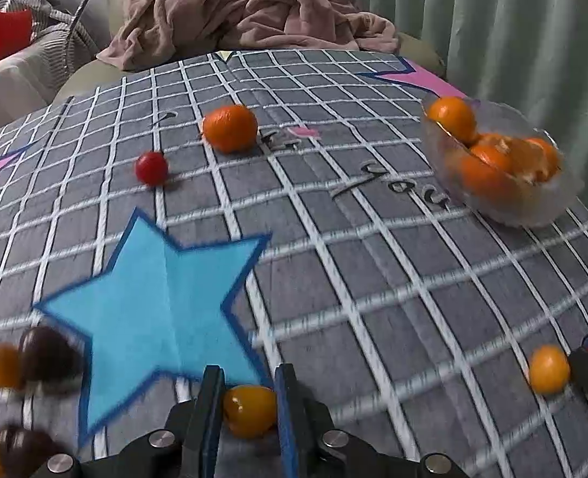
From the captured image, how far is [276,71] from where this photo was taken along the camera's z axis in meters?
0.376

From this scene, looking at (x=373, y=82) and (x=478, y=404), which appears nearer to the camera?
(x=478, y=404)

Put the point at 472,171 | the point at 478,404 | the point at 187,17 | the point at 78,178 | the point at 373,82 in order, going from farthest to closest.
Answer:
the point at 187,17 > the point at 373,82 > the point at 78,178 > the point at 472,171 > the point at 478,404

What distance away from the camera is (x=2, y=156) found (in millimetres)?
271

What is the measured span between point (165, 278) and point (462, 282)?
155 mm

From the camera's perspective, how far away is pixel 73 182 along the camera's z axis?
0.219 meters

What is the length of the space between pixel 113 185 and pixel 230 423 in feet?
0.609

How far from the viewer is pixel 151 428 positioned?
105mm

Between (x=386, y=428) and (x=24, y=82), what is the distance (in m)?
0.883

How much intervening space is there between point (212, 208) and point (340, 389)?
4.91 inches

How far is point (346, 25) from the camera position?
73.3 cm

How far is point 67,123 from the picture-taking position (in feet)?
0.994

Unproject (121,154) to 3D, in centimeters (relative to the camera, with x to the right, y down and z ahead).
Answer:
(-13.7, -7.4, 24.2)

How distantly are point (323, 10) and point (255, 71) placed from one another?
480 millimetres

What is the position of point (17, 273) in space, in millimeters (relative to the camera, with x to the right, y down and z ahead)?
(-170, 15, 155)

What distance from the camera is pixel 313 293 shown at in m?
0.153

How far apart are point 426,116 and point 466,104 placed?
3.7cm

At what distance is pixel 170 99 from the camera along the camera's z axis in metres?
0.318

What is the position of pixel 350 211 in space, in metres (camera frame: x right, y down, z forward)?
(0.033, -0.017, 0.195)

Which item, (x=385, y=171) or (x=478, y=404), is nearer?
(x=478, y=404)

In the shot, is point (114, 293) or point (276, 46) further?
point (276, 46)

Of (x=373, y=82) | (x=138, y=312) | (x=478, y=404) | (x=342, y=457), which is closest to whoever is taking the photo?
(x=342, y=457)

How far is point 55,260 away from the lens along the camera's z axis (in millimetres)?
163
